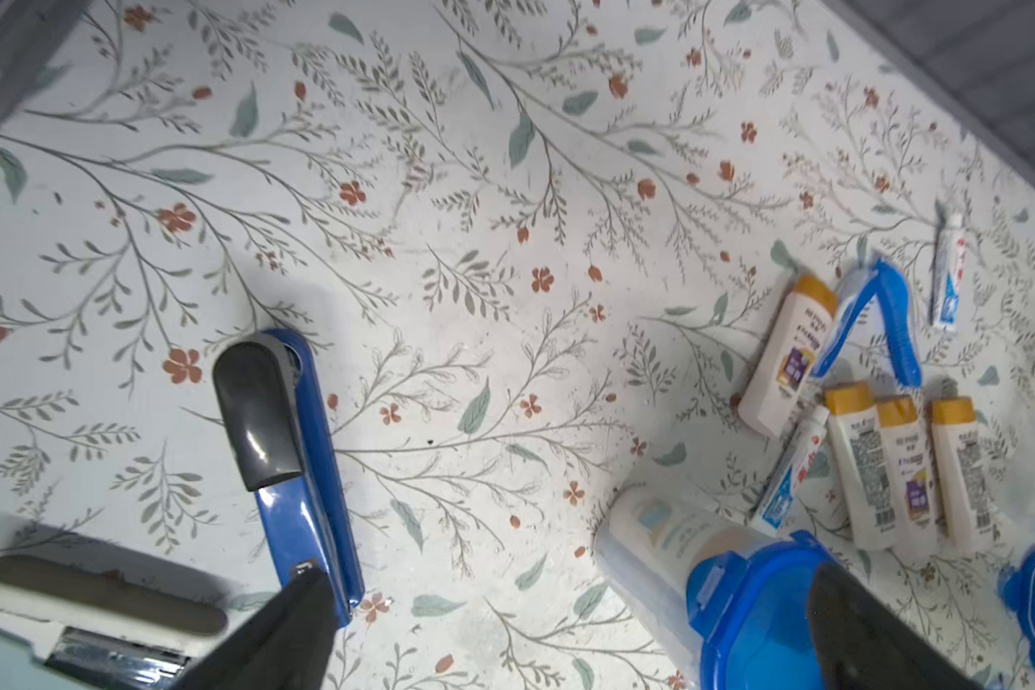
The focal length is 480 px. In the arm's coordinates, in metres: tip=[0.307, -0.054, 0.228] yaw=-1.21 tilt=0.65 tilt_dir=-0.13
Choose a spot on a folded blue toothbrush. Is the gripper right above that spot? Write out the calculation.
Folded blue toothbrush: pixel (900, 332)
Spot straight below the gripper: (448, 435)
Gap right in the picture ≈ 0.374 m
Gap up in the picture ≈ 0.063 m
Picture right, in the arm's axes = (cos(yaw), sin(yaw)) = (cos(-1.21), sin(-1.21)) = (0.353, -0.936)
Picture up, in the arm's axes = (-sin(yaw), cos(yaw)) = (0.936, 0.353)
Move = gap right · picture right + gap up · picture up = 0.374 · (0.353, -0.936) + 0.063 · (0.936, 0.353) = (0.191, -0.328) m
New position = tip + move = (0.307, -0.054) + (0.191, -0.328) = (0.498, -0.382) m
Length of the move = √(0.191² + (-0.328)²) = 0.380 m
Lined up (within 0.02 m)? 0.380 ≥ 0.02, so no
